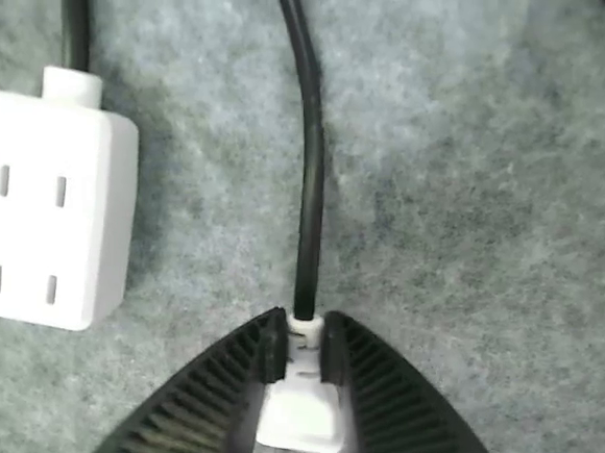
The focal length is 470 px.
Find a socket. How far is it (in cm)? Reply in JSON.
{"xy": [49, 241], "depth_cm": 11.0}
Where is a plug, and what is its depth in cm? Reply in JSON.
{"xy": [297, 412], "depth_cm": 13.1}
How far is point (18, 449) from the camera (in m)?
0.149
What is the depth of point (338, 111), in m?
0.118
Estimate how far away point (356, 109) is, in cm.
11.8
